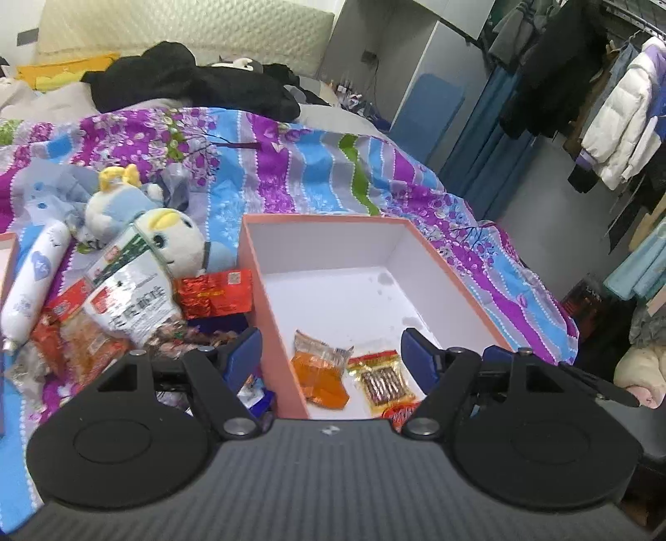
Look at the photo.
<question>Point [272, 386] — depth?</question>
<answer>0.3 meters</answer>
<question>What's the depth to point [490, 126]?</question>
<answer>2.0 meters</answer>
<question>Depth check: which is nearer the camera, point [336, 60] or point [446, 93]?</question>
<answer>point [446, 93]</answer>
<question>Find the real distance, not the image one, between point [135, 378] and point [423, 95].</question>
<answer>2.0 meters</answer>
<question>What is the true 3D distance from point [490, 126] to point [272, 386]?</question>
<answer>2.4 meters</answer>
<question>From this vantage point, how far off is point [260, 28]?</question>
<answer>1.4 meters</answer>
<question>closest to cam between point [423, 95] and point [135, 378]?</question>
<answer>point [135, 378]</answer>
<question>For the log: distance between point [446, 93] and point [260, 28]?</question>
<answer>1.2 meters</answer>
